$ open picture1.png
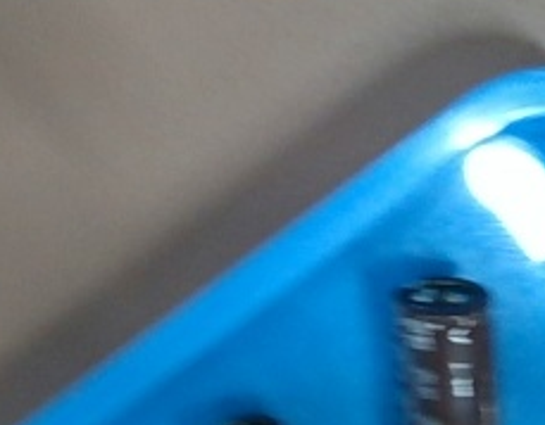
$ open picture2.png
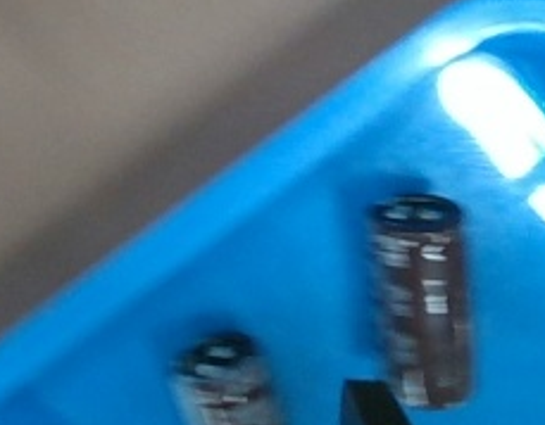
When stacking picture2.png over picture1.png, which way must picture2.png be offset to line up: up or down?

Down

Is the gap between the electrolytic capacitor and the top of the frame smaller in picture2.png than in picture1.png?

Yes

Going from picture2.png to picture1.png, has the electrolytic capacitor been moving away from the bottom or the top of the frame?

The top

